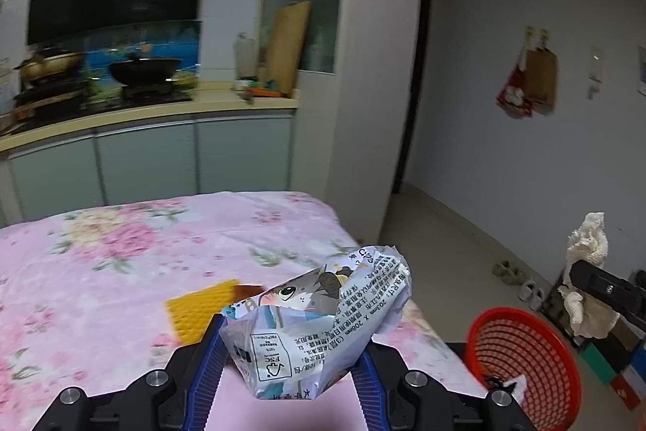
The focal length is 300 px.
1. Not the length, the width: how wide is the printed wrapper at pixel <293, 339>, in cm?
3.7 cm
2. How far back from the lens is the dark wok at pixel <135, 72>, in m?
0.885 m
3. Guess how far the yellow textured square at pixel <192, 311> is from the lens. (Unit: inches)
10.3 in
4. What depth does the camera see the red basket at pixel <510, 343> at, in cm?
34.8 cm
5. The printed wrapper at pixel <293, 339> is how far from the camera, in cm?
8.9 cm
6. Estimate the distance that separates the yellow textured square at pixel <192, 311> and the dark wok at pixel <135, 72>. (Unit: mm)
1056 mm
